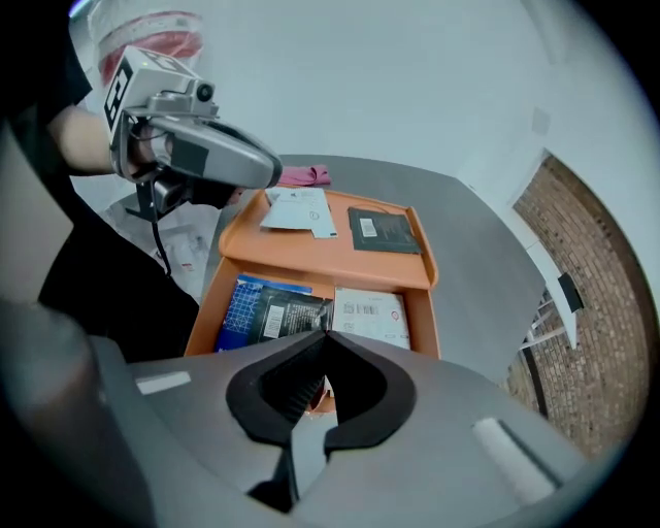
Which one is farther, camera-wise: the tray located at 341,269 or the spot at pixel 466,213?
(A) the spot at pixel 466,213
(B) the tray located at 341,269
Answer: A
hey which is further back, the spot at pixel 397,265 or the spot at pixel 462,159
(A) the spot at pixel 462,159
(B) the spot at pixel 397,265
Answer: A
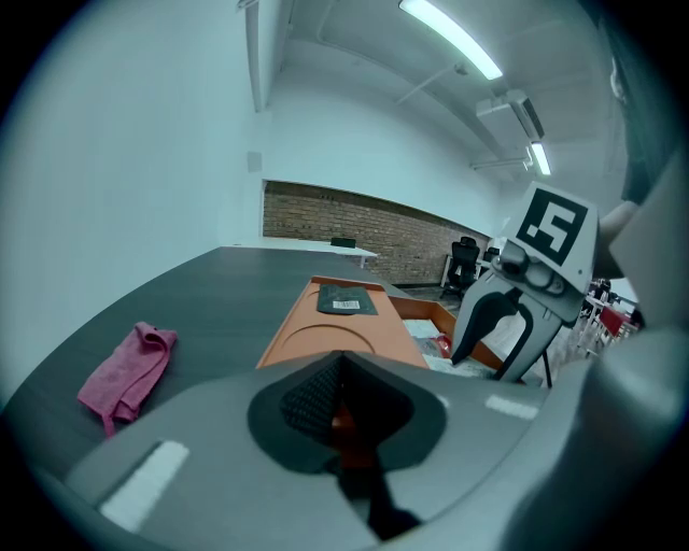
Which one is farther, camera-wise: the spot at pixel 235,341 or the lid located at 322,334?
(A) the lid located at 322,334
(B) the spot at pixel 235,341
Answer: B
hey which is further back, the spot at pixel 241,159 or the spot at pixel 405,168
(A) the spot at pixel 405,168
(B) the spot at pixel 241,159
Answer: A
